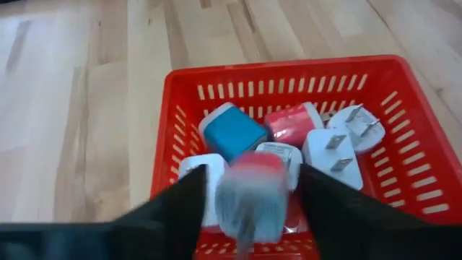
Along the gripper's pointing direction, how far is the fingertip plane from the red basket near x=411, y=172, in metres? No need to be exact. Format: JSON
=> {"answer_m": 0.02}
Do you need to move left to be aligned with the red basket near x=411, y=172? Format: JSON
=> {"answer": false}
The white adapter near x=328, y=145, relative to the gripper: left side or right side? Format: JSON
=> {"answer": "right"}
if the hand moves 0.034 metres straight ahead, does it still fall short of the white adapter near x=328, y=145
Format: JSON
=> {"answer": false}
